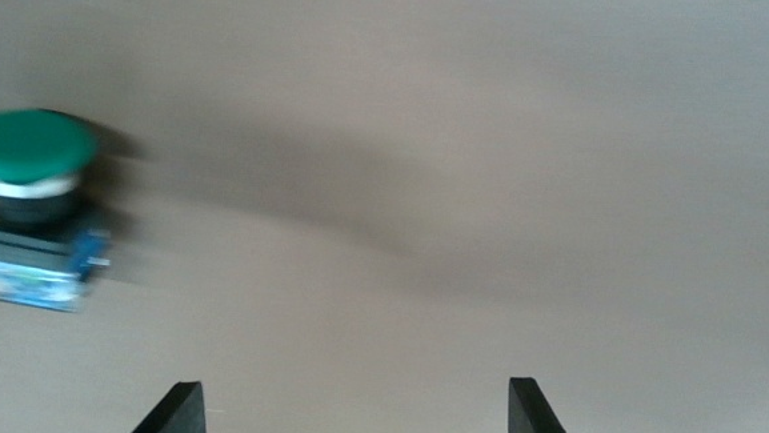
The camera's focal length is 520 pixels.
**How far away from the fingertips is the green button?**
Looks like 146 millimeters.

